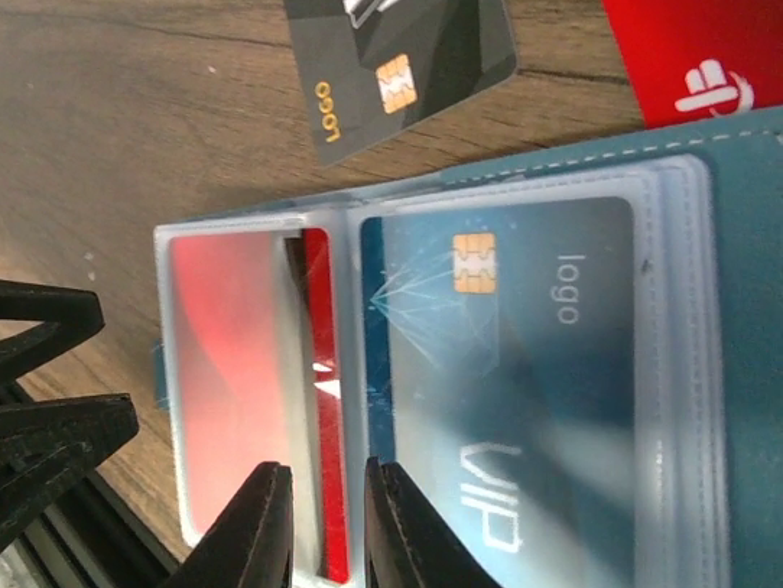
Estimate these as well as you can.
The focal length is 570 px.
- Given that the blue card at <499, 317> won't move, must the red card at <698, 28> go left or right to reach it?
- left
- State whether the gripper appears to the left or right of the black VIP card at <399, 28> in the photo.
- left
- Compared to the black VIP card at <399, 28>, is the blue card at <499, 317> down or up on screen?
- down
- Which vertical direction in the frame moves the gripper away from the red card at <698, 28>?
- down
